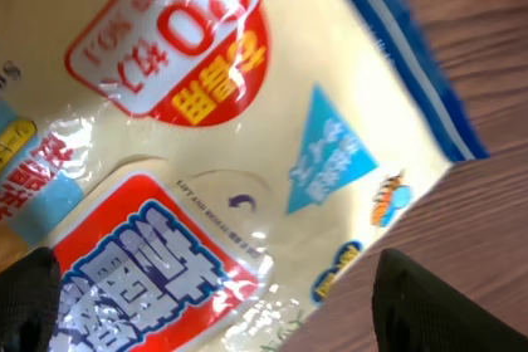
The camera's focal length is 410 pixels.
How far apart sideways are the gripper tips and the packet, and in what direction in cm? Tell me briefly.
Something like 0.7 cm to the left.
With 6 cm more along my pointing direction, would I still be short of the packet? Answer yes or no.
no
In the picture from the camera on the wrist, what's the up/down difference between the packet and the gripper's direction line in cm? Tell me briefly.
I'd say 2.8 cm up.
